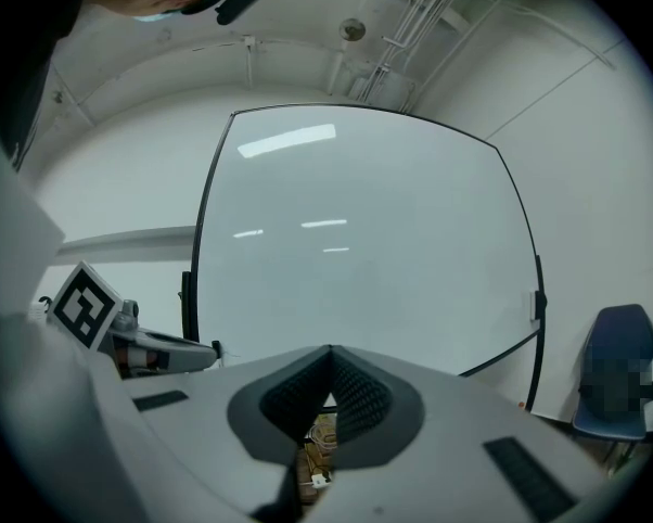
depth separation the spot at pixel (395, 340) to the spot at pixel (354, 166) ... 2.5 inches.
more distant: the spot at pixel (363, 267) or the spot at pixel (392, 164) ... The spot at pixel (392, 164).
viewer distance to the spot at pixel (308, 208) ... 14.0 inches.
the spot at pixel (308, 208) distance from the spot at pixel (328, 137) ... 8.9 inches.
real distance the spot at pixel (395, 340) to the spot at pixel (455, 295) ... 8.2 inches.
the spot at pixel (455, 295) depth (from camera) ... 13.7 inches.
